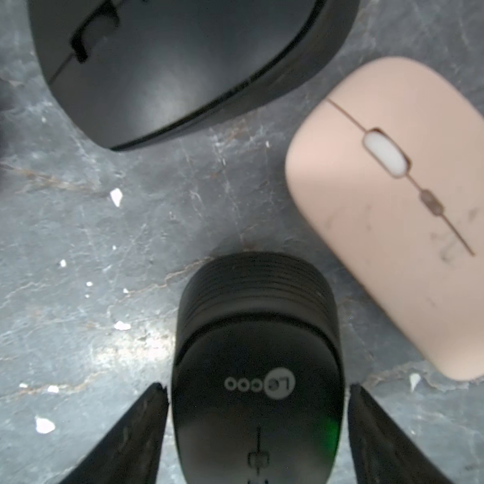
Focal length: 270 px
Question: Horizontally speaking, is the flat pink mouse at pixel x=428, y=218 right of the tool tip? Format: JSON
Answer: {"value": true}

Question: Vertically, in the tool's frame, how far is it from the tool tip's line to the flat pink mouse at pixel x=428, y=218? Use metres. Format: JSON Use signs: + is down.
Answer: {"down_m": -0.059}

Question: If the hand keeps moving straight where it points, how far until the fingertips are level with the flat pink mouse at pixel x=428, y=218? Use metres. Format: JSON
Answer: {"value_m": 0.011}

